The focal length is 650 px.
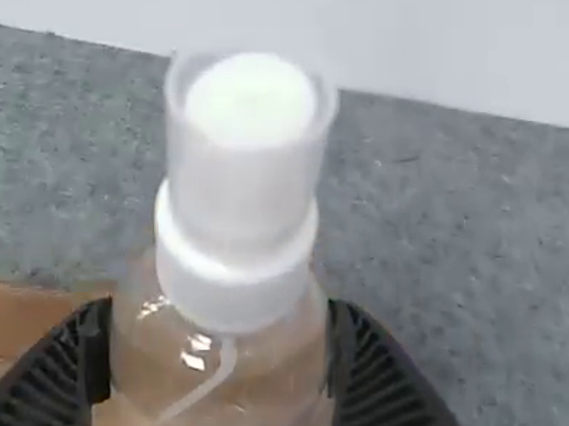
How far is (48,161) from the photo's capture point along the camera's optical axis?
0.30m

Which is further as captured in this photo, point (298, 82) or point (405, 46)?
point (405, 46)

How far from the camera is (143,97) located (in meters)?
0.33

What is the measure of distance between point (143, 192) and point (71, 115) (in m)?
0.06

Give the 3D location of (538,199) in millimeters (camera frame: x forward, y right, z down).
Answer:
(341, 129, -7)

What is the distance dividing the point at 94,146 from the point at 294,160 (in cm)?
25.3

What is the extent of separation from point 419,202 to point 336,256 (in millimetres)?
58

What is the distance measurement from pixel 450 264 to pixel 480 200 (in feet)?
0.15

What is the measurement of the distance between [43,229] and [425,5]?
20.8 centimetres

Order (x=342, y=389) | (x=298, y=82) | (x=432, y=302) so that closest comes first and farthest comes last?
1. (x=298, y=82)
2. (x=342, y=389)
3. (x=432, y=302)

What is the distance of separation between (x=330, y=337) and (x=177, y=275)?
0.04m

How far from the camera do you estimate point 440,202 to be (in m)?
0.33

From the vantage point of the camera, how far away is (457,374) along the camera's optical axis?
0.27m

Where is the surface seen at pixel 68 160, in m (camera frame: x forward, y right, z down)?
(0.300, -0.102, -0.025)

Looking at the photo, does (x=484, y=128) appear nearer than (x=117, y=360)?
No

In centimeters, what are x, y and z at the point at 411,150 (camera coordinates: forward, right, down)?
(34.6, 6.7, -3.3)

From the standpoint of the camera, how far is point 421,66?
13.75 inches

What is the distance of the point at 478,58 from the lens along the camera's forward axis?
342 millimetres

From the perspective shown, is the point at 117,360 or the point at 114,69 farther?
the point at 114,69

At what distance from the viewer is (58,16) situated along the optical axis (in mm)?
337

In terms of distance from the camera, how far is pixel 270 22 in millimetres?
332

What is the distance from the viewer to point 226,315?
3.97 inches

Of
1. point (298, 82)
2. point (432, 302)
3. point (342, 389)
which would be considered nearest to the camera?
point (298, 82)
